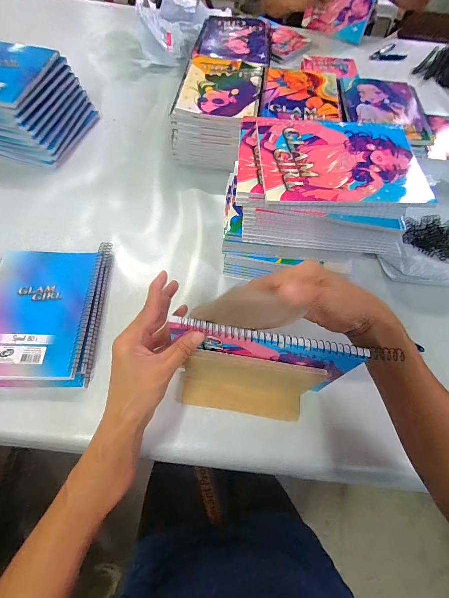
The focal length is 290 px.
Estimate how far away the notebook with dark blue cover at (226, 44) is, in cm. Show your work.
Endpoints: (198, 35), (270, 45)
Actual span ≈ 16.4 cm
Span in pixels = √((270 - 198)² + (45 - 35)²) = 73 px
Distance = focal length × actual span / span in pixels = 290 × 16.4 / 73 = 65.2 cm
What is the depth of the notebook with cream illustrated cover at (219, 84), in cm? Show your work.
Endpoints: (182, 82), (260, 94)
Actual span ≈ 15.4 cm
Span in pixels = √((260 - 182)² + (94 - 82)²) = 79 px
Distance = focal length × actual span / span in pixels = 290 × 15.4 / 79 = 56.5 cm
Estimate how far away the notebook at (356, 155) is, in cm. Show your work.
Endpoints: (260, 160), (420, 166)
Actual span ≈ 19.7 cm
Span in pixels = √((420 - 260)² + (166 - 160)²) = 160 px
Distance = focal length × actual span / span in pixels = 290 × 19.7 / 160 = 35.7 cm
